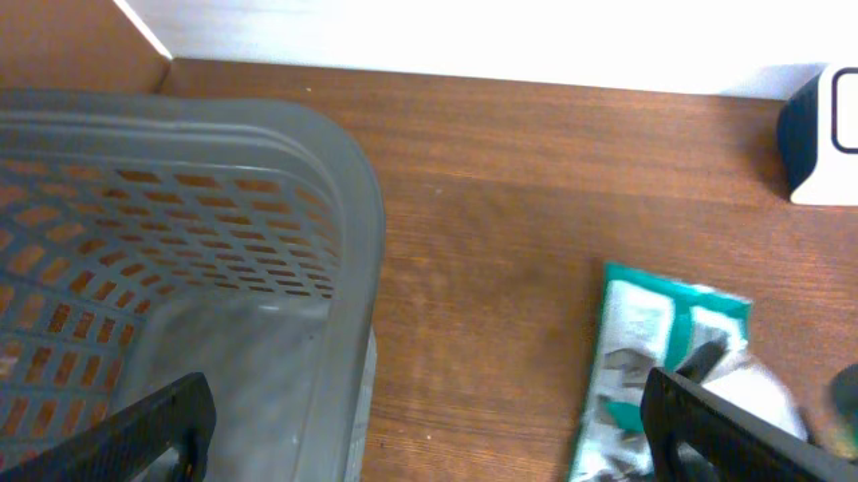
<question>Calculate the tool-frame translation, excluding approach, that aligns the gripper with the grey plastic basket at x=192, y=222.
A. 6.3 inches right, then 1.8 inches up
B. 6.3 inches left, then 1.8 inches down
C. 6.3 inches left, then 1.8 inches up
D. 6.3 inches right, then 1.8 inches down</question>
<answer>B</answer>
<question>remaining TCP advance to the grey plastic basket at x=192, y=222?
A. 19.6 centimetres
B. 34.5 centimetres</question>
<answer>A</answer>
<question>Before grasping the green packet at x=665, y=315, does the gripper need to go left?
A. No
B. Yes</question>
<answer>A</answer>
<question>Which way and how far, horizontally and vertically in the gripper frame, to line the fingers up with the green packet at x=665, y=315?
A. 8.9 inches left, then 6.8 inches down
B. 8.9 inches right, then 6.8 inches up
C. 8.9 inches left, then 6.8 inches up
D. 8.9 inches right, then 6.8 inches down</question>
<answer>D</answer>
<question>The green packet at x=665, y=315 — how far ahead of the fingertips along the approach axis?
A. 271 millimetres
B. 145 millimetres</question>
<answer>A</answer>
